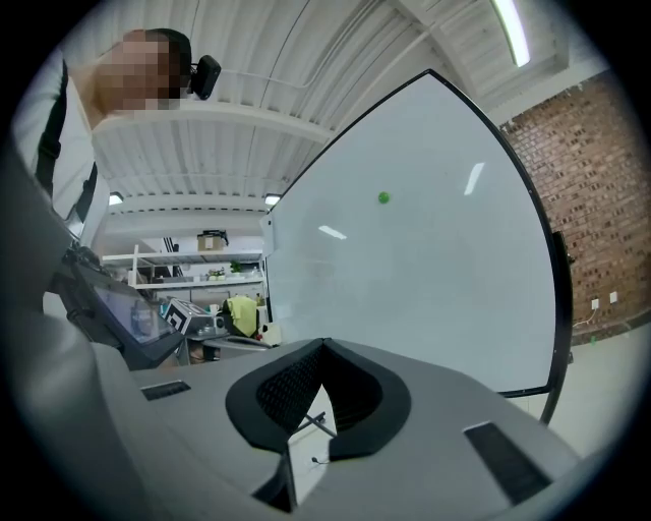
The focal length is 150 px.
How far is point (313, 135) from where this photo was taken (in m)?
1.446

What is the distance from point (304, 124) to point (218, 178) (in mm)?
1484

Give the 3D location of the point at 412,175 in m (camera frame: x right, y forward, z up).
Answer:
(0.223, 0.333, 0.211)

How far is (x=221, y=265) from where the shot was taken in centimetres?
206.0

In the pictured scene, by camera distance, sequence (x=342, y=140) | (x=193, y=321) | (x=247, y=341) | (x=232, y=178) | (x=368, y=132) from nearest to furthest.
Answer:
(x=193, y=321), (x=247, y=341), (x=368, y=132), (x=342, y=140), (x=232, y=178)

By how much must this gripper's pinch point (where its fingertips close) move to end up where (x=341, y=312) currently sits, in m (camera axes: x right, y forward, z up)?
(0.063, 0.393, -0.131)

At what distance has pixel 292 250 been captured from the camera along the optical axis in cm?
74.5

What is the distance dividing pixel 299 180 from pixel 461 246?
0.727 m

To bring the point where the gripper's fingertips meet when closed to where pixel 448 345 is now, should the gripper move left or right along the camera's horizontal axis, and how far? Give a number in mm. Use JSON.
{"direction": "right", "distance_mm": 281}

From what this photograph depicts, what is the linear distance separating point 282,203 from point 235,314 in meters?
1.421

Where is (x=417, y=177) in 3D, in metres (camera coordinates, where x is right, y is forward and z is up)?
(0.232, 0.324, 0.201)

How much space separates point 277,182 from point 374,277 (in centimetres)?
245.9

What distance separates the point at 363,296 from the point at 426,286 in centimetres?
18.0

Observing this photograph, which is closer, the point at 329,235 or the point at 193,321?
the point at 193,321

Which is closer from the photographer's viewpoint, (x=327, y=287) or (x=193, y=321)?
(x=193, y=321)

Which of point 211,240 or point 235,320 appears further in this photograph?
point 211,240

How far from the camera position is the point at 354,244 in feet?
1.537

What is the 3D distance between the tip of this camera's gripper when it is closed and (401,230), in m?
0.345

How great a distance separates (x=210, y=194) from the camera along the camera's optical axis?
2.153 m

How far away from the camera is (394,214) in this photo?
0.374m

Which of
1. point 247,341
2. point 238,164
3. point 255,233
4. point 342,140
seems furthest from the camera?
point 255,233

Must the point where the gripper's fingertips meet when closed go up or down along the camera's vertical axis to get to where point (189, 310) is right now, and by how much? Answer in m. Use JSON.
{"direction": "down", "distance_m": 0.027}

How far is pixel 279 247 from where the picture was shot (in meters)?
0.862

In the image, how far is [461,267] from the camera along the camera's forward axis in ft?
0.846

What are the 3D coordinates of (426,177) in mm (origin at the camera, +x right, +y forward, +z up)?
(247, 307, 195)

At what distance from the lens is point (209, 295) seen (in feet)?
9.617

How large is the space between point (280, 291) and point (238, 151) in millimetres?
1871
